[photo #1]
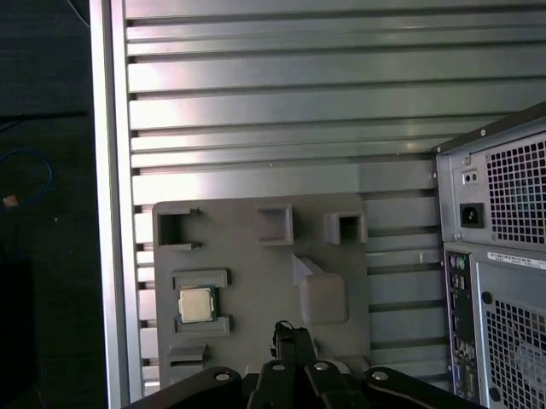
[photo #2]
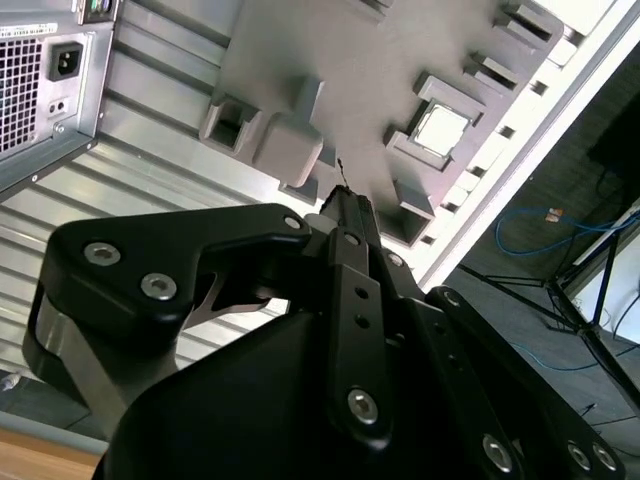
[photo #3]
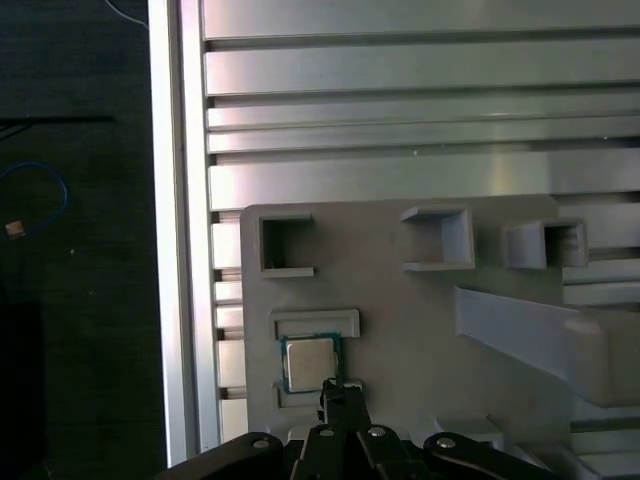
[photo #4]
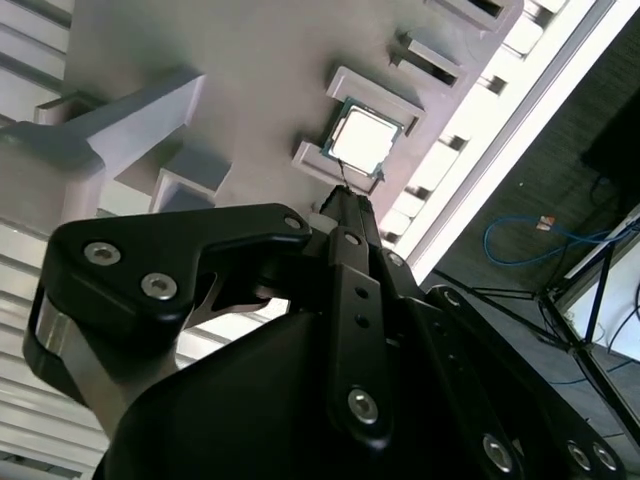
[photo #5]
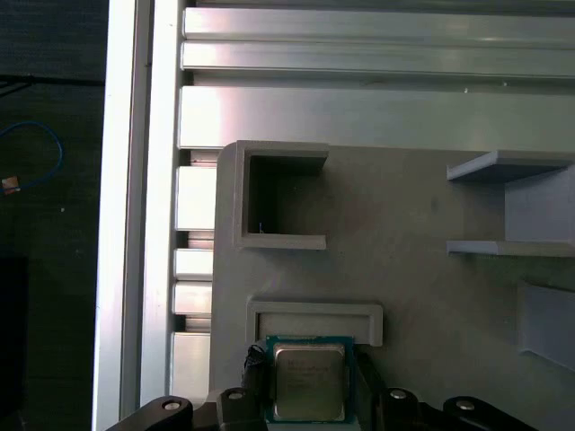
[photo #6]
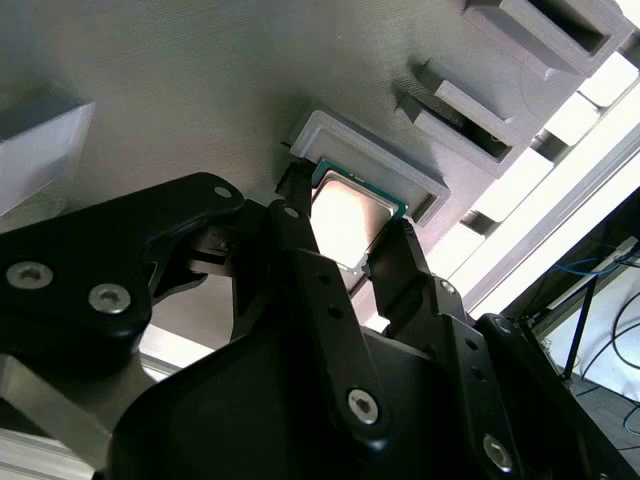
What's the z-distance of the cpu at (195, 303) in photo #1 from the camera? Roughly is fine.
roughly 331 mm
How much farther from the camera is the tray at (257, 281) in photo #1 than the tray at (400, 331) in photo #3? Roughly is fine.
82 mm
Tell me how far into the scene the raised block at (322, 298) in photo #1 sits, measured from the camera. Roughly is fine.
roughly 209 mm
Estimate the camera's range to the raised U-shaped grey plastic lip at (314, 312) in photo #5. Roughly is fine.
roughly 152 mm
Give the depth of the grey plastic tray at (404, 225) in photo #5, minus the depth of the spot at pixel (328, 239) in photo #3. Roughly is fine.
-101 mm
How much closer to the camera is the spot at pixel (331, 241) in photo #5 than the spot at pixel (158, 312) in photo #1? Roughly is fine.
179 mm
